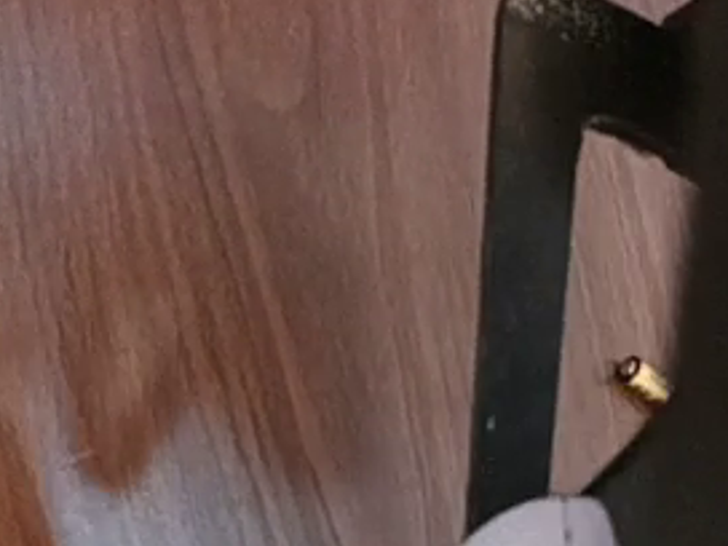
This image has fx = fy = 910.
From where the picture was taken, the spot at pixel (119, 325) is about 22cm away.
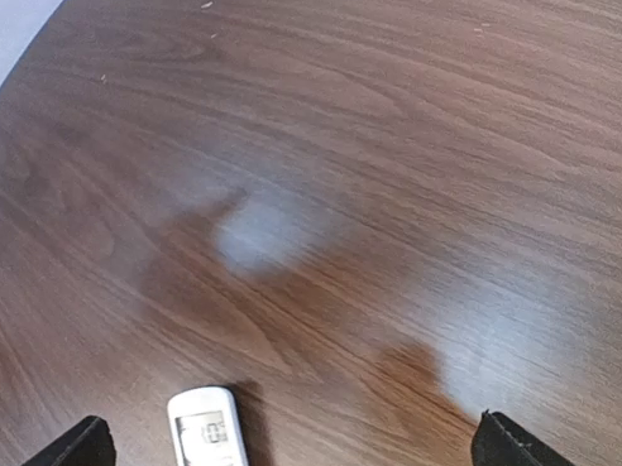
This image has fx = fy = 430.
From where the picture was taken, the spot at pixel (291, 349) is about 26cm away.
